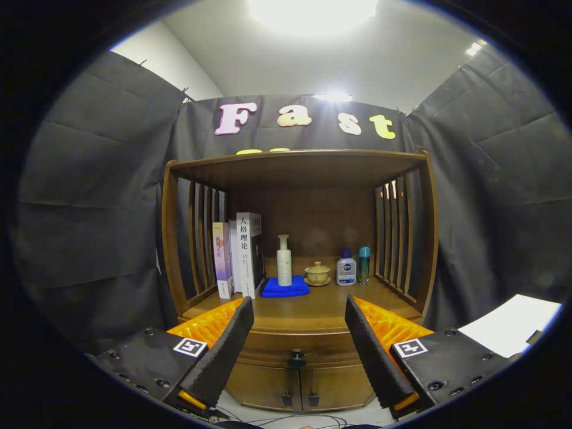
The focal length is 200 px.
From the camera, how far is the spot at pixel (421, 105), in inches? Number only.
38.0

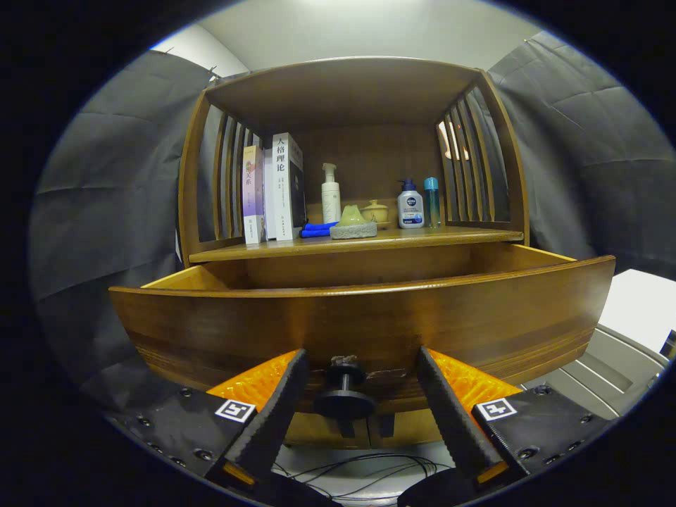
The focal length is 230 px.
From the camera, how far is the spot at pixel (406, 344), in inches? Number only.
5.2

